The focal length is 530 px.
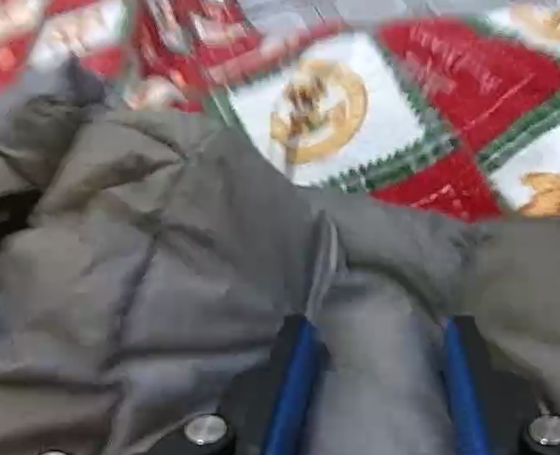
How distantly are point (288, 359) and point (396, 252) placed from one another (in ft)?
0.146

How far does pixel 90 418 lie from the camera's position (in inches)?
4.24

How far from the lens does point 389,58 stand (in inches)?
9.03

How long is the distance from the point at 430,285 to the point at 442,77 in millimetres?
129

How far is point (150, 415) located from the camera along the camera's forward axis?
0.109 meters

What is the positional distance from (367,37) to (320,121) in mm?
59

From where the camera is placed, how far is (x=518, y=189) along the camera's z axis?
17.7cm

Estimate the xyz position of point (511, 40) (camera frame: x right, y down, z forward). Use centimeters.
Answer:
(10.8, -9.0, 22.0)

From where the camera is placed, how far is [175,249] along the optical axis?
0.130 meters

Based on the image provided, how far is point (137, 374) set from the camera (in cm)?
11.3

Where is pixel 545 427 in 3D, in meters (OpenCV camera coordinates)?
(0.040, 0.033, 0.071)

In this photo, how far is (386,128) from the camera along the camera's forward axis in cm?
20.6

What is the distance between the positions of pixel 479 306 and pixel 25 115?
0.155 meters

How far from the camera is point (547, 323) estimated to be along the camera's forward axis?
113 millimetres

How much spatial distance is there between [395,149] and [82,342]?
0.137 meters

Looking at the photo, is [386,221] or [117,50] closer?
[386,221]

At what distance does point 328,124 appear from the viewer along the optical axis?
216 mm

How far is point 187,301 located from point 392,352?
49mm

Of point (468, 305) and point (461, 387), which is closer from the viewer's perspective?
point (461, 387)

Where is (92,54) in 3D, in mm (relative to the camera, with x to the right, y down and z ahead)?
(-123, -106, 304)

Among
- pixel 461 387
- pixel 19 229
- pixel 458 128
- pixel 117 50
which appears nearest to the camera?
pixel 461 387

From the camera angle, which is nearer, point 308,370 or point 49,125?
point 308,370

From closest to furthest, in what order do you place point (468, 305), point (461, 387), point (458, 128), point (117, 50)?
point (461, 387) → point (468, 305) → point (458, 128) → point (117, 50)
